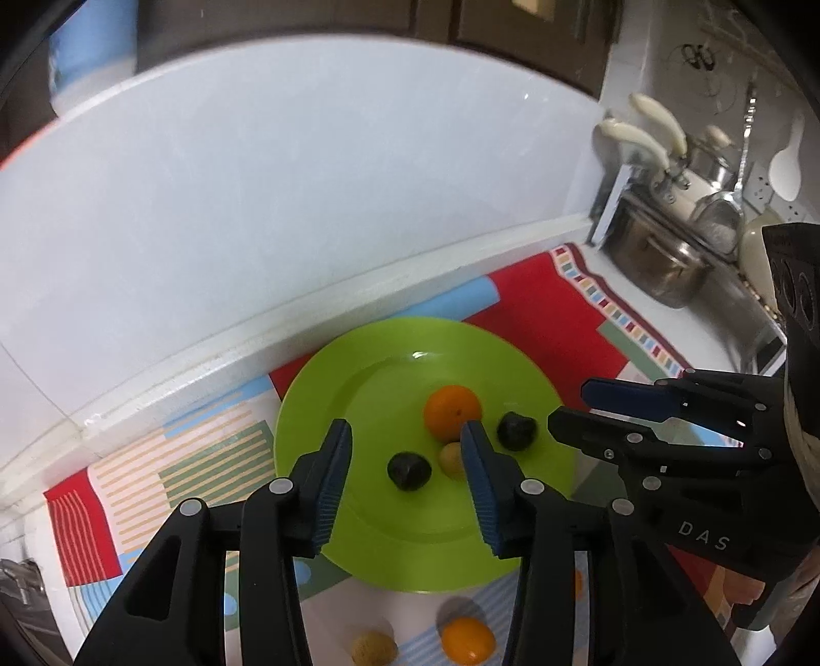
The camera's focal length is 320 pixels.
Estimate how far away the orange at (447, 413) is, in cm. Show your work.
True span: about 4.0 cm
Edges: (430, 431), (471, 391)
Span in the image = sqrt((471 - 430)^2 + (431 - 391)^2) = 57 px
Depth = focal length * true span / span in the image = 320 * 4.0 / 57 = 22.5 cm
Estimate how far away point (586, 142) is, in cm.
29.7
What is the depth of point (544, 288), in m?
0.35
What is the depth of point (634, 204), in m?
0.35
